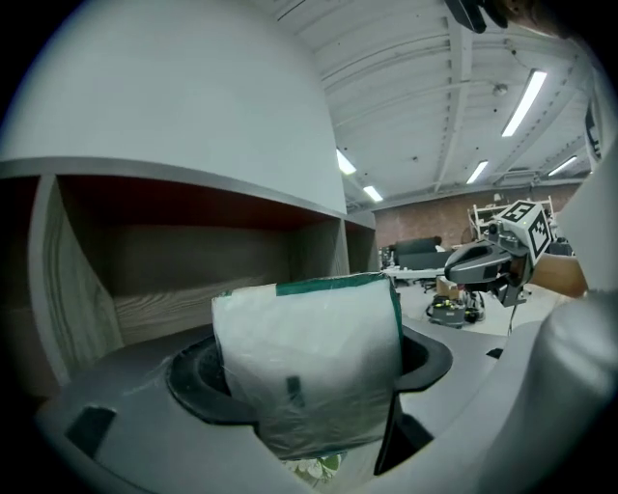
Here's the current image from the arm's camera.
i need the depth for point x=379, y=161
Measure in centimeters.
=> 274.5 cm
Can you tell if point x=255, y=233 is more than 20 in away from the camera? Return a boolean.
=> False
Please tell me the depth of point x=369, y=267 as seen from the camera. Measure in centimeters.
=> 47.1 cm
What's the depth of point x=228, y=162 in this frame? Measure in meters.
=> 0.229 m
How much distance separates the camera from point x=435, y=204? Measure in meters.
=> 4.161 m
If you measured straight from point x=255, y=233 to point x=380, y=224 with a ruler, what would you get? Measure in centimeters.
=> 570.1 cm
